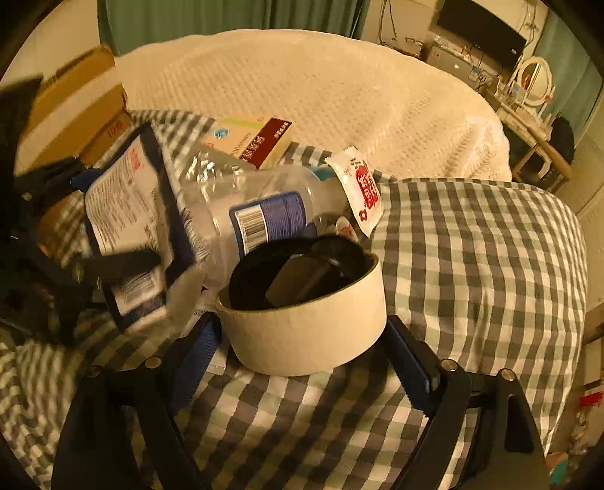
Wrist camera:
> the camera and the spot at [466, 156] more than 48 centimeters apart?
no
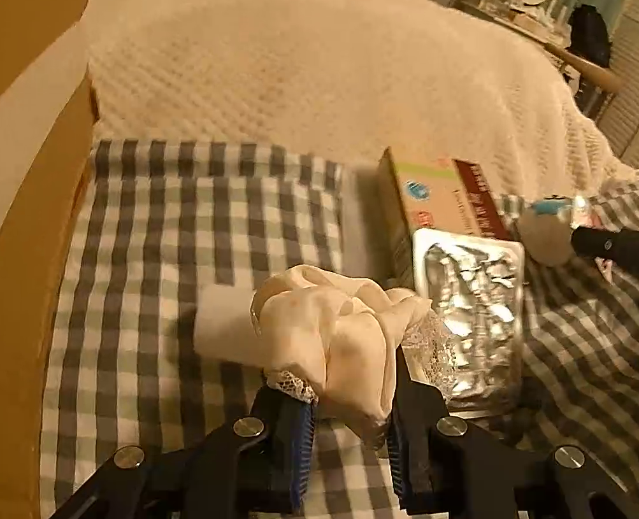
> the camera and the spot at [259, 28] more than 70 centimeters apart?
no
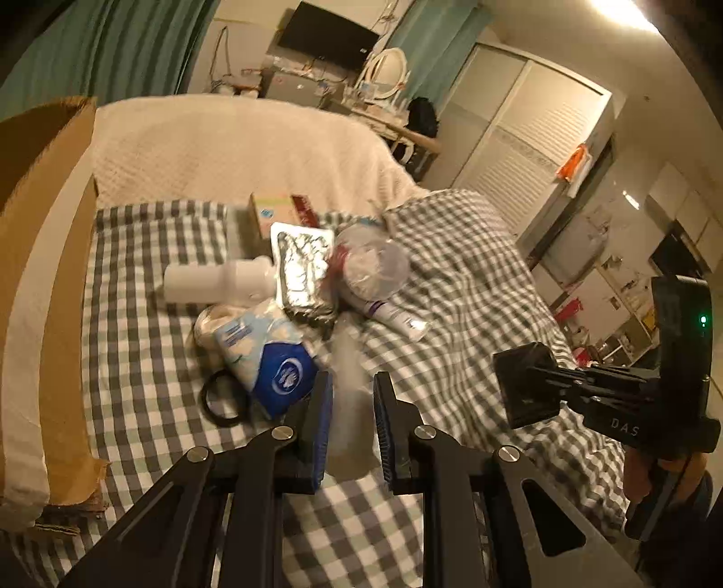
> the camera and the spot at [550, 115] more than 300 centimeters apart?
no
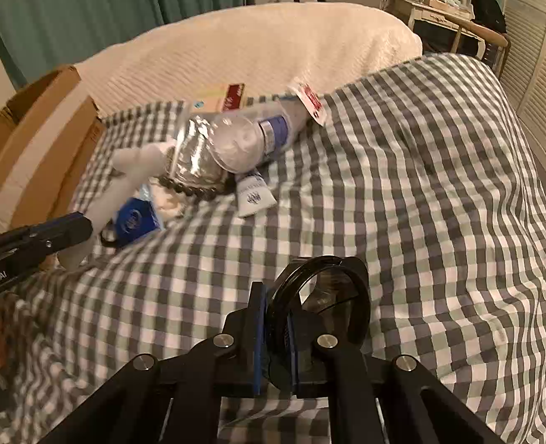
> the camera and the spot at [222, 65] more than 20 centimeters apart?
yes
